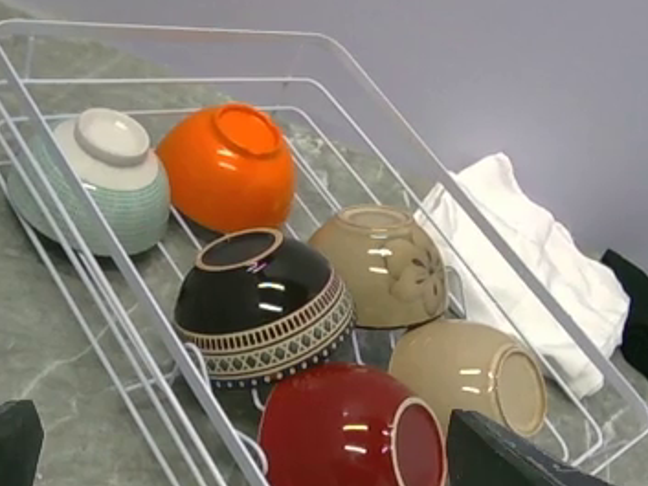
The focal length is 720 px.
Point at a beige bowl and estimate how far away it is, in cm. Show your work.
Pixel: (461, 364)
Edges: (389, 371), (543, 381)
Span in pixels = sqrt((543 - 389)^2 + (381 - 371)^2) = 154 px
Actual span: about 10.2 cm
Depth = focal length * actual span / span in pixels = 720 * 10.2 / 154 = 47.7 cm
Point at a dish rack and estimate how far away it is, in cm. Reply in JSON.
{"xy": [155, 74], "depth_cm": 66.7}
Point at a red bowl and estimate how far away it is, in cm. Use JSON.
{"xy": [351, 442], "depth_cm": 35.9}
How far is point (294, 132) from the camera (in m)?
0.713
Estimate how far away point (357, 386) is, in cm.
37.8
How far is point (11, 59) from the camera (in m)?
0.589
